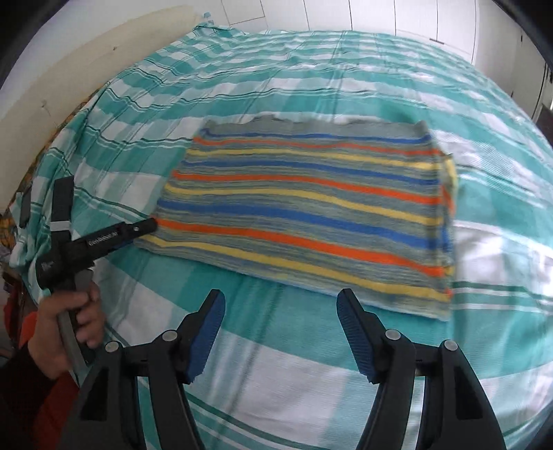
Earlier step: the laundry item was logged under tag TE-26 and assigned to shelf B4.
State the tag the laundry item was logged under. TE-26
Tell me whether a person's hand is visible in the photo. Yes, a hand is visible.
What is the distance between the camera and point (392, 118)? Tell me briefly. Maybe 27.2 centimeters.
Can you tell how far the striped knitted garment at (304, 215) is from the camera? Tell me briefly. Maybe 21.8 centimeters.
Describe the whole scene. A folded grey cloth with blue, orange and yellow stripes lies on a surface covered by a teal and white patterned sheet, which looks like a bed. At the left, a hand holds a black gripper-like device whose tip is at the cloth's edge. Two black gripper fingers reach in from the bottom of the photo.
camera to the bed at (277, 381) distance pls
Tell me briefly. Maybe 14.3 centimeters.
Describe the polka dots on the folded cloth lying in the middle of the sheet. The folded cloth has no polka dots; it is covered in stripes of blue, orange and yellow on grey.
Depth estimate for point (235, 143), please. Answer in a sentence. The camera is 31.1 centimeters from point (235, 143).
